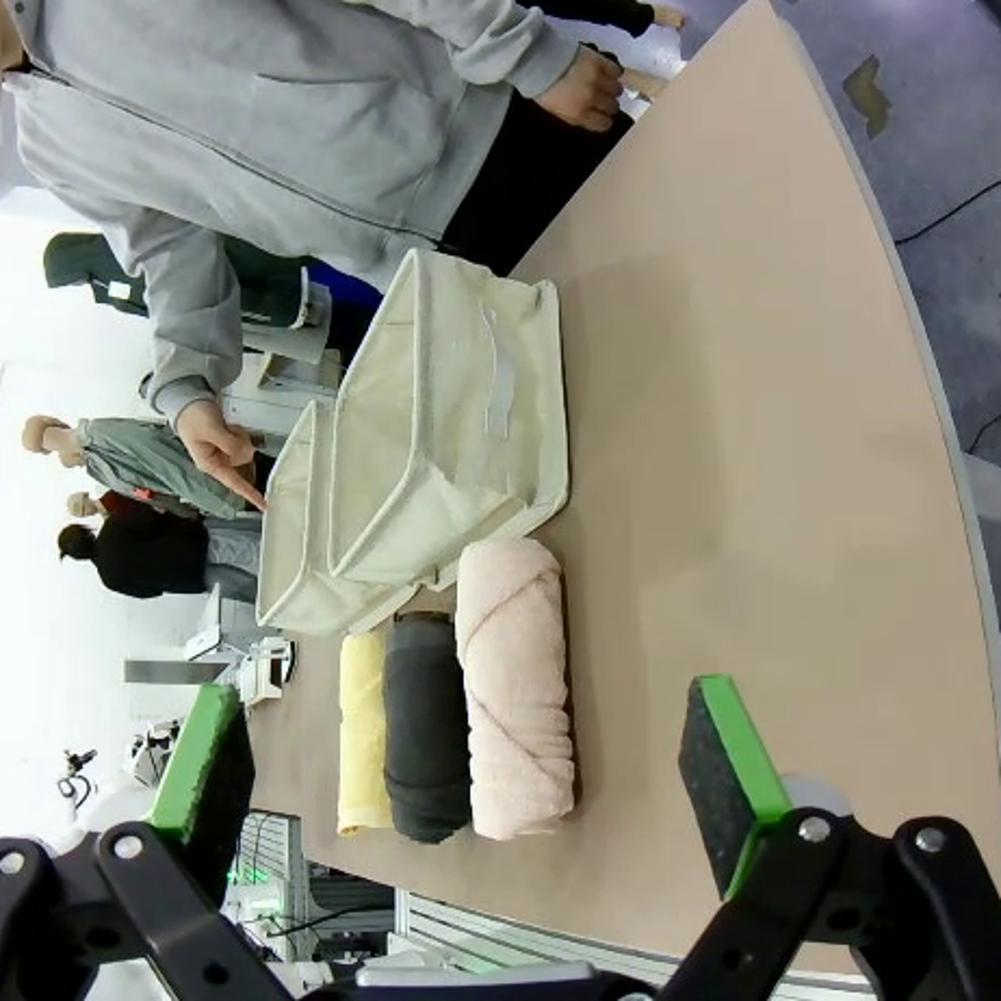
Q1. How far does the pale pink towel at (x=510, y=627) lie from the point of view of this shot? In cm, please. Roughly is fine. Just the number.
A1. 54

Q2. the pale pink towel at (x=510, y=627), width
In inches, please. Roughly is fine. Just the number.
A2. 3

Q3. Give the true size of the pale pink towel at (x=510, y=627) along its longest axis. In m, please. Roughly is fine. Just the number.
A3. 0.21

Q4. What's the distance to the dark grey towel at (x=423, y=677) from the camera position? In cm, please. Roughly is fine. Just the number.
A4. 67

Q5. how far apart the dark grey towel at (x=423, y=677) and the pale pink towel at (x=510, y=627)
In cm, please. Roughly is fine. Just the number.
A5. 16

